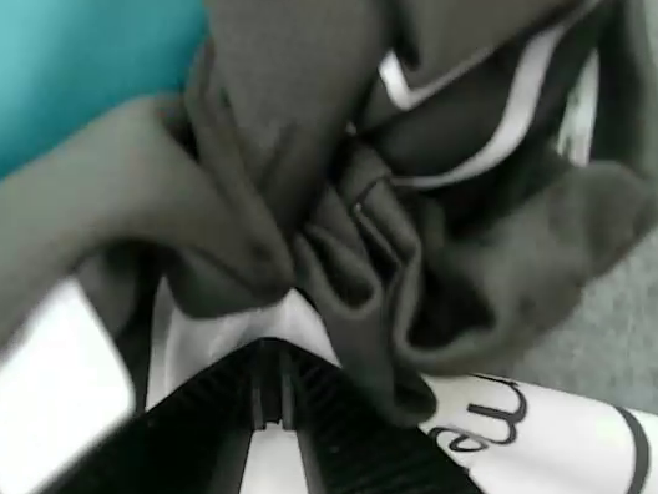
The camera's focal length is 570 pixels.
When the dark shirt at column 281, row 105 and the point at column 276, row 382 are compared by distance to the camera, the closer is the dark shirt at column 281, row 105.
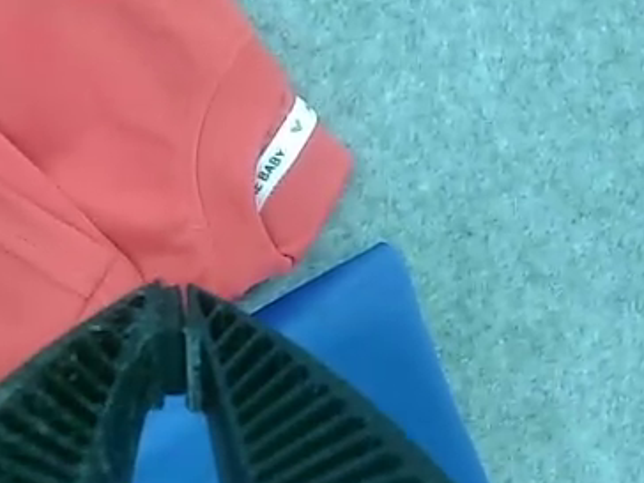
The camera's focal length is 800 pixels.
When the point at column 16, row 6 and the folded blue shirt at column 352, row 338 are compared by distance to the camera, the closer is the point at column 16, row 6.
